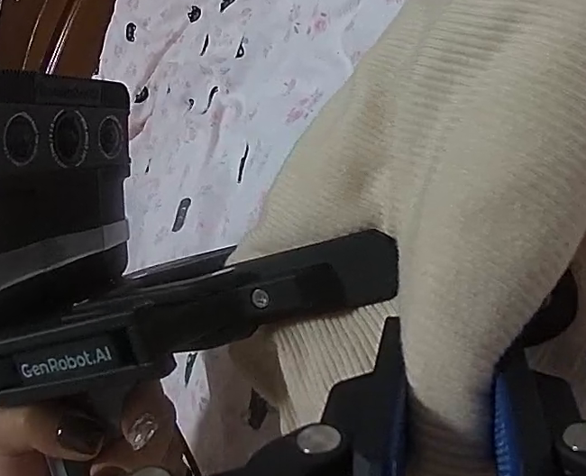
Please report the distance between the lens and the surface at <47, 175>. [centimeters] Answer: About 19 cm.
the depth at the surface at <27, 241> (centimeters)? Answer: About 17 cm.
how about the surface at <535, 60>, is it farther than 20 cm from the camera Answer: No.
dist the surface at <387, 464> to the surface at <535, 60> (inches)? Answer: About 3 in.
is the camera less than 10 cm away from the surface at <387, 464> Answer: Yes.
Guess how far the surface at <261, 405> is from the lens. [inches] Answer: About 9 in.
